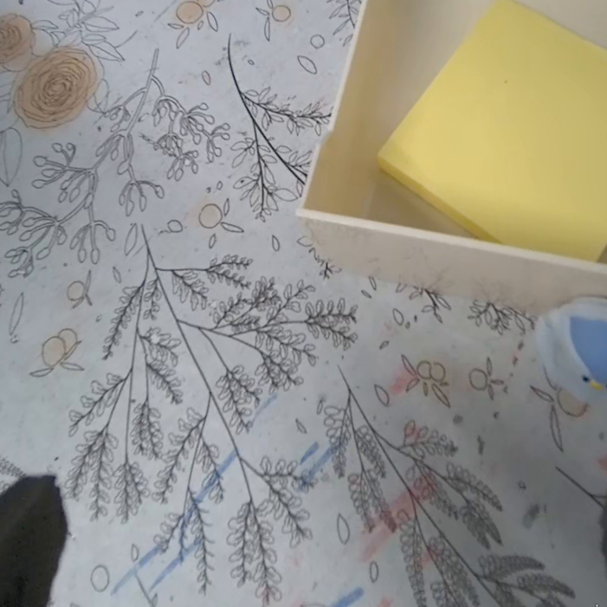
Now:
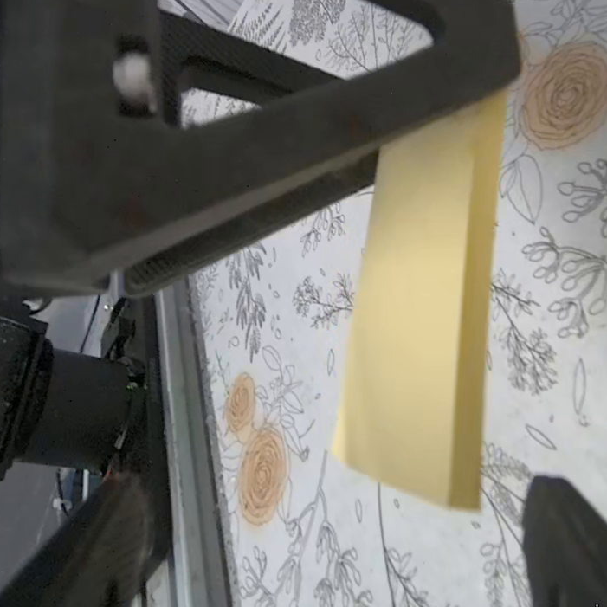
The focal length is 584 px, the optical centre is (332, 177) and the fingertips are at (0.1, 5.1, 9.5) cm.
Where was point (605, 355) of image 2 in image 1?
[42, 289]
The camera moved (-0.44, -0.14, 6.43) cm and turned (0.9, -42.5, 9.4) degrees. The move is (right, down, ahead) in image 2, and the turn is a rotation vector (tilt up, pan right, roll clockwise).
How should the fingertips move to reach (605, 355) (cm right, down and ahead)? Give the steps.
In image 1: (42, 289)
Lens distortion: small
Without the rotation = (42, 289) rotated by (-0.9, 42.5, -9.4) degrees = (520, 300)
Shift in x = 520 − 605 = -85 px
Pixels from centre = 520 − 332 = 188 px
Depth = (focal length × move right − pixels from centre × move ahead) / shift = (584 × (-0.44) − 188 × 6.43) / (-85) = (-256.96 − 1208.84) / (-85) = -1465.8 / (-85) = 17.2 cm
Right of the camera ≈ 8.1 cm
Down from the camera ≈ 4.9 cm
Offset = (right, down, depth) − fingertips = (8.1, 4.9, 17.2) − (0.1, 5.1, 9.5) = (8.0, -0.2, 7.7) cm
Between the fingers? no
